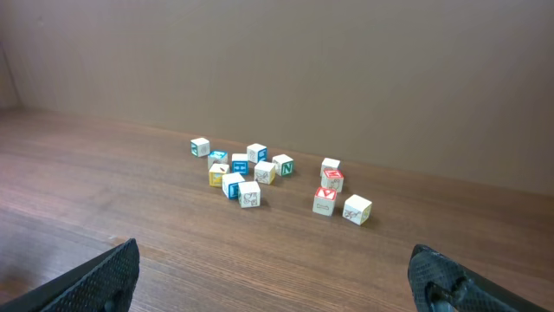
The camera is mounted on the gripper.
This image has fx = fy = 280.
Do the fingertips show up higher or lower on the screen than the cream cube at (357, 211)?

lower

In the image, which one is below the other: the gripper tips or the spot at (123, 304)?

the spot at (123, 304)

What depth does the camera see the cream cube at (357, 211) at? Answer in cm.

41.5 centimetres

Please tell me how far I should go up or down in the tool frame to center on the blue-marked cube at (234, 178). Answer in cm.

15.7 centimetres down

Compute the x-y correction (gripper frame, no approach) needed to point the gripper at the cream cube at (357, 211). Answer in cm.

12.1 centimetres to the right, then 17.8 centimetres down

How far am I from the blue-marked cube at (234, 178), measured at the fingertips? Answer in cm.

37.6 centimetres

